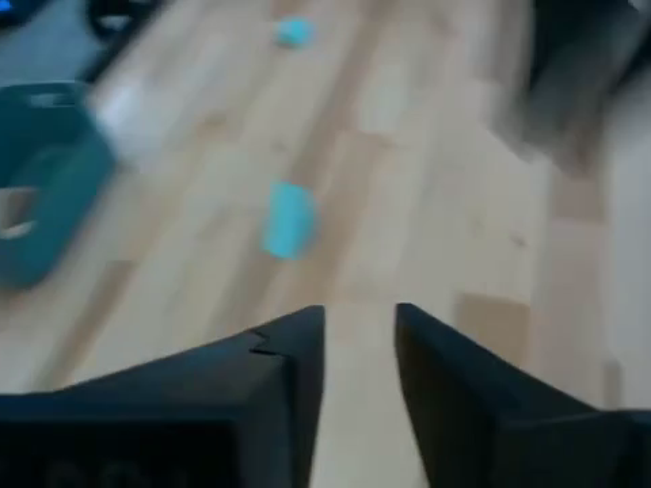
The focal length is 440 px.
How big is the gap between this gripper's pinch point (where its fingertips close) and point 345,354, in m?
0.195

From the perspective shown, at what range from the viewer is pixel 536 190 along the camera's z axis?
0.341 m

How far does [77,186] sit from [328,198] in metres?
0.244

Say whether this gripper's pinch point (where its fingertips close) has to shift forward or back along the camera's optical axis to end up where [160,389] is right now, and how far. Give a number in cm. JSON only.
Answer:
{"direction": "back", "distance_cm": 6.0}

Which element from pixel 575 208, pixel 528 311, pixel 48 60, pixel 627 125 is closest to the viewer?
pixel 528 311

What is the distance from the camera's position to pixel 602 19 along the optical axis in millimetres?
148

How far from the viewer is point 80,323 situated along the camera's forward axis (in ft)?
1.169

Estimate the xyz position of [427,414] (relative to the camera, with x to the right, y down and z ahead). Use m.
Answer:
(0.019, 0.032, 0.081)

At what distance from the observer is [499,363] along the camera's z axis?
7.2cm

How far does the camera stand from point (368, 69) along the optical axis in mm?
466

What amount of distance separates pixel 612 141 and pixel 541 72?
0.223 meters

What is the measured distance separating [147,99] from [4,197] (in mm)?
189

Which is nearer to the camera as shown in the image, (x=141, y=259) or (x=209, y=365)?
(x=209, y=365)

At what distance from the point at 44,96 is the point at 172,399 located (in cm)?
52.1

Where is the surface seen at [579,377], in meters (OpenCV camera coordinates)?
(0.151, 0.079, 0.261)

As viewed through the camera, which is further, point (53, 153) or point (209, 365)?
point (53, 153)

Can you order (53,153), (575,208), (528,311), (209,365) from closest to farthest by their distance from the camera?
(209,365), (528,311), (575,208), (53,153)

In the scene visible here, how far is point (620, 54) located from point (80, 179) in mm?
430

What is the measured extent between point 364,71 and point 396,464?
377mm

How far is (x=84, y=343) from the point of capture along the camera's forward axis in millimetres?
344

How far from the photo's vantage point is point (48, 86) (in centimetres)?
43.7

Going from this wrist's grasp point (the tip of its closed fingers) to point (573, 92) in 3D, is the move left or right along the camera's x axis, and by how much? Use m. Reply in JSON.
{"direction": "right", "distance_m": 0.081}

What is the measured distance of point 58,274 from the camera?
392 mm

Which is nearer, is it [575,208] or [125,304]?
[575,208]

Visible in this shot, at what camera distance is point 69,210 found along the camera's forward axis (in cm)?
40.6

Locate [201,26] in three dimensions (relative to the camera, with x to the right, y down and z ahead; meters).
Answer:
(-0.169, -0.296, 0.595)

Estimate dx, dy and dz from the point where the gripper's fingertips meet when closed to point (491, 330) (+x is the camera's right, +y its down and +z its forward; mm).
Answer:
(100, 36, 178)
